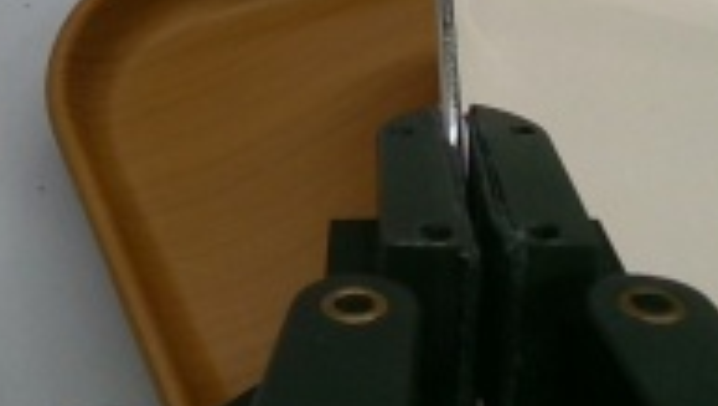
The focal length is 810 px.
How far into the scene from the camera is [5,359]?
0.12 meters

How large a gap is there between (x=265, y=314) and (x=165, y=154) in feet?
0.11

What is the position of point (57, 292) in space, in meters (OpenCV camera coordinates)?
(-0.047, 0.014, 0.129)

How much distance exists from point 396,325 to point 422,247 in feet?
0.04

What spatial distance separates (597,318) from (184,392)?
0.07m

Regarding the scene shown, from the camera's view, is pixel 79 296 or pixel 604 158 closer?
pixel 79 296

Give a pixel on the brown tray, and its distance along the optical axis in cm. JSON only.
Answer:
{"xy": [217, 147], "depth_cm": 14.4}

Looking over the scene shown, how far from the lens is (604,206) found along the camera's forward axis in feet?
0.48

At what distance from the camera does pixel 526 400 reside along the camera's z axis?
0.08m

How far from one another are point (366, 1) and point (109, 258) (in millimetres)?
80

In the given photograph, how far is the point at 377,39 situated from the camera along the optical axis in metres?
0.16

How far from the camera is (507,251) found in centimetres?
8.0

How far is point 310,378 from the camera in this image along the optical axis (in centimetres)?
6.4

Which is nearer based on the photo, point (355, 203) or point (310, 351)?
point (310, 351)

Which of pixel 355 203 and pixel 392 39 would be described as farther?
pixel 392 39

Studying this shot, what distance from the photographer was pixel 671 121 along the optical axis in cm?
16.5

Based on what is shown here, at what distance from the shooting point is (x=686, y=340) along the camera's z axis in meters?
0.07

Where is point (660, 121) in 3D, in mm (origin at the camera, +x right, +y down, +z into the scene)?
(62, -17, 165)
